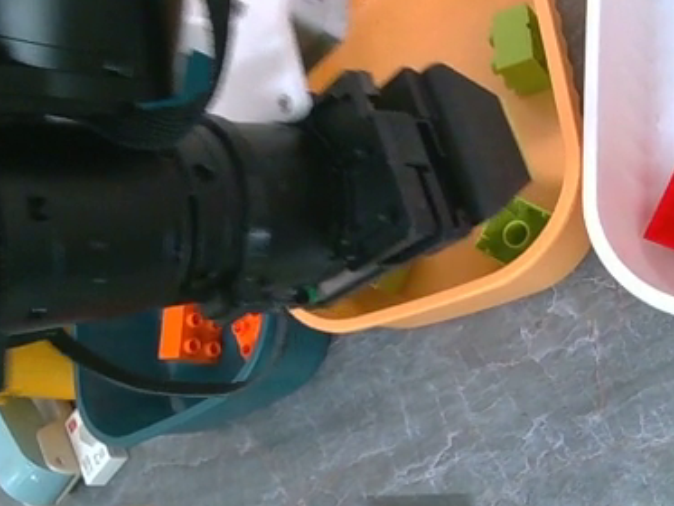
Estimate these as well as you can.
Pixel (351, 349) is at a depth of 39.7 centimetres.
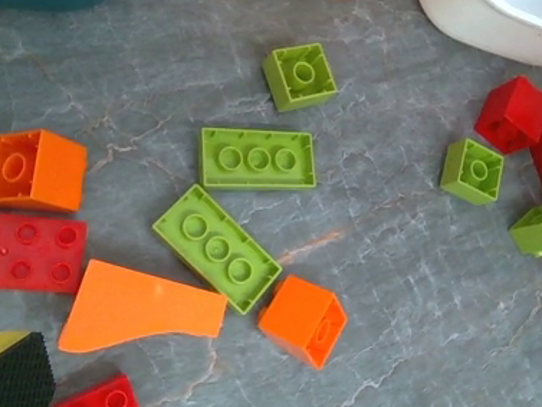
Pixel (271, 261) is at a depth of 30.0 centimetres.
